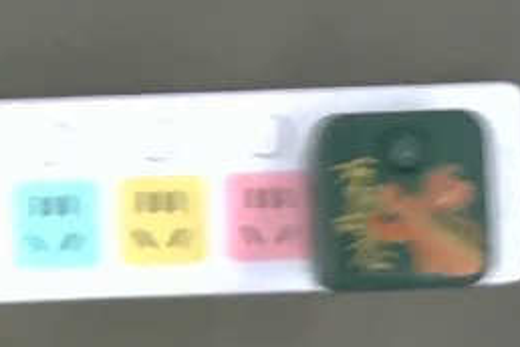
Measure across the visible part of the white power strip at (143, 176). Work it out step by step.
Physical size: about 7.7 cm
Edge pixels: (141, 95), (148, 294)
Size in the image = sqrt((148 - 141)^2 + (294 - 95)^2) = 199 px
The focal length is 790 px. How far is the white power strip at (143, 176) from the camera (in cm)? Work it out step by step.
Depth = focal length * physical size / size in the image = 790 * 7.7 / 199 = 30.6 cm
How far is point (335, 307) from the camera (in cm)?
33.5
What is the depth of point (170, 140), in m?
0.31
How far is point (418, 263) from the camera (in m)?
0.25
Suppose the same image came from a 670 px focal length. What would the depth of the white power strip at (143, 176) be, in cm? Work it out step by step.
Depth = focal length * physical size / size in the image = 670 * 7.7 / 199 = 25.9 cm
